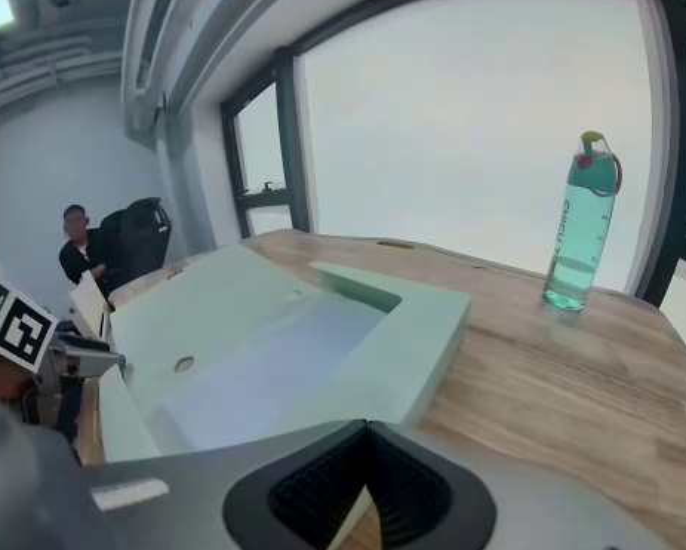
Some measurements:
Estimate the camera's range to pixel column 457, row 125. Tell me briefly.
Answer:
Along the camera's viewing axis, pixel column 457, row 125 is 68.6 centimetres out.
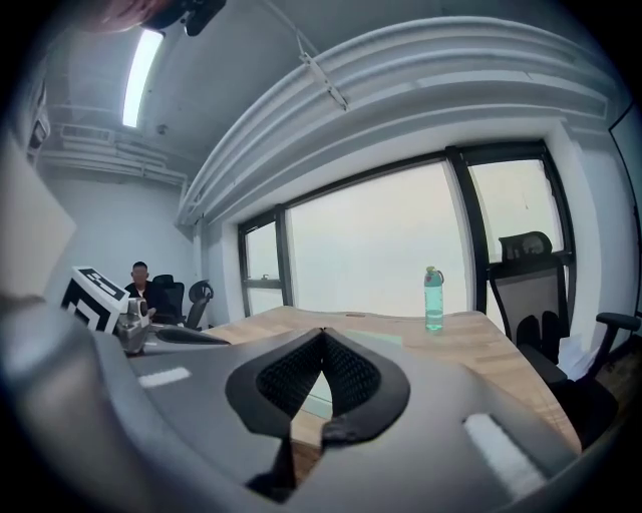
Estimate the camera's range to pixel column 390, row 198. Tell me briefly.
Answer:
Along the camera's viewing axis, pixel column 390, row 198 is 107.8 centimetres out.
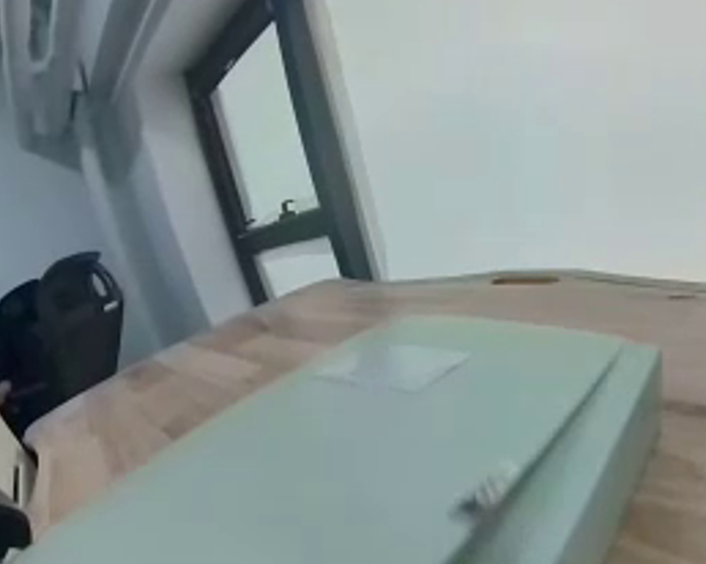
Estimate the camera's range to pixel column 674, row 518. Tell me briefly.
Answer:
Along the camera's viewing axis, pixel column 674, row 518 is 13.0 centimetres out.
